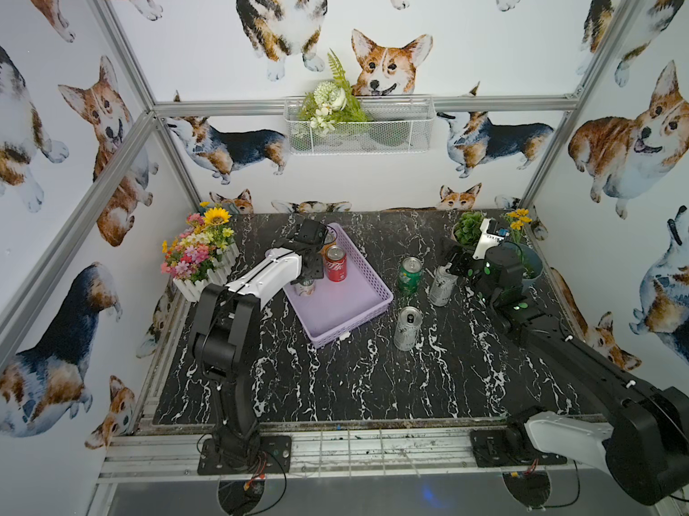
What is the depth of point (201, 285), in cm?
92.8
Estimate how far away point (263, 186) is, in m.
1.185
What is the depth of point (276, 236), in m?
1.182
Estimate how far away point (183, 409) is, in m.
0.821
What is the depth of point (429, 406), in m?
0.818
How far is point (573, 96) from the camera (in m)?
0.939
